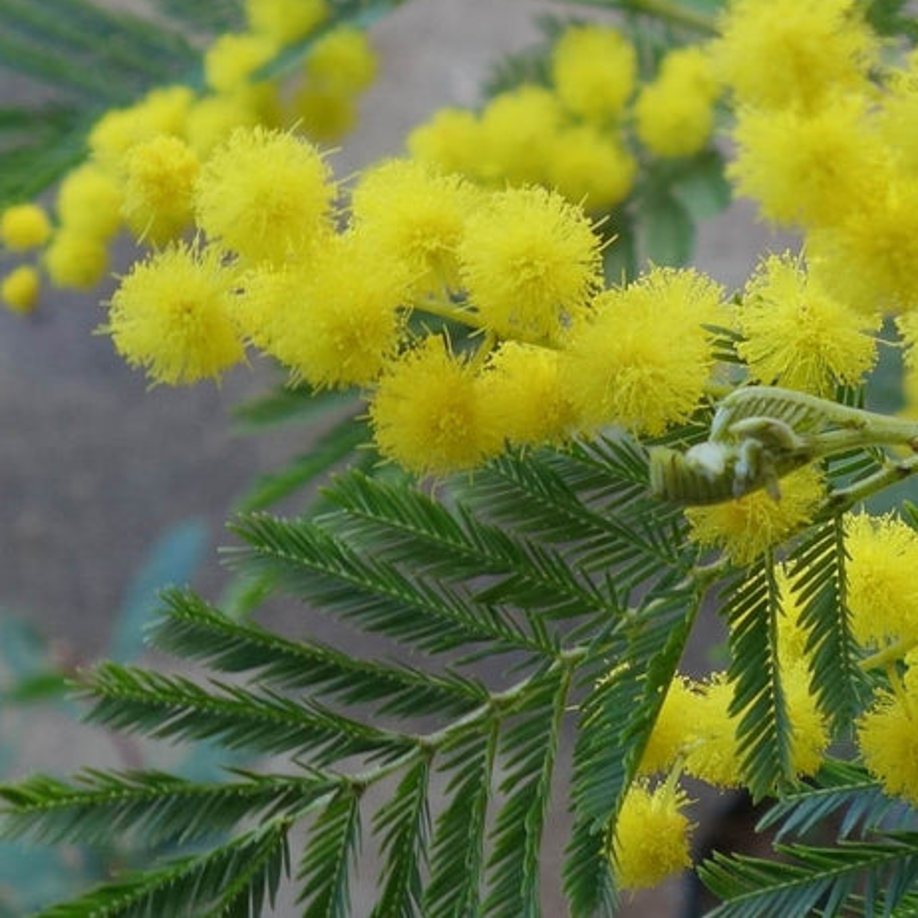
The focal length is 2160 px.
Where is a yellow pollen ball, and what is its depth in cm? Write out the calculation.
Position in the image: (328, 312)
Edge pixels: (241, 316), (404, 308)
Size in the image = √((404 - 241)² + (316 - 308)²) = 163 px
Actual size ≈ 1.1 cm
Distance from the camera = focal length · actual size / size in the image = 2160 · 1.1 / 163 = 14.6 cm
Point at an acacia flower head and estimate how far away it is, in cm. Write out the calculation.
Position in the image: (644, 350)
Edge pixels: (583, 420), (708, 279)
Size in the image = √((708 - 583)² + (420 - 279)²) = 188 px
Actual size ≈ 1.2 cm
Distance from the camera = focal length · actual size / size in the image = 2160 · 1.2 / 188 = 13.8 cm
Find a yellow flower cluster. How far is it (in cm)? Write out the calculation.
Position in the image: (406, 271)
Edge pixels: (138, 265), (710, 360)
Size in the image = √((710 - 138)² + (360 - 265)²) = 580 px
Actual size ≈ 3.9 cm
Distance from the camera = focal length · actual size / size in the image = 2160 · 3.9 / 580 = 14.5 cm
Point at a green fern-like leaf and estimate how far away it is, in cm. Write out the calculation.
Position in the image: (303, 662)
Edge pixels: (159, 622), (481, 702)
Size in the image = √((481 - 159)² + (702 - 622)²) = 332 px
Actual size ≈ 2.6 cm
Distance from the camera = focal length · actual size / size in the image = 2160 · 2.6 / 332 = 16.9 cm
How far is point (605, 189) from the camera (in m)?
0.249
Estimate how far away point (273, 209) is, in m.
0.143
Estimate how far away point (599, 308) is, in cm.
14.5
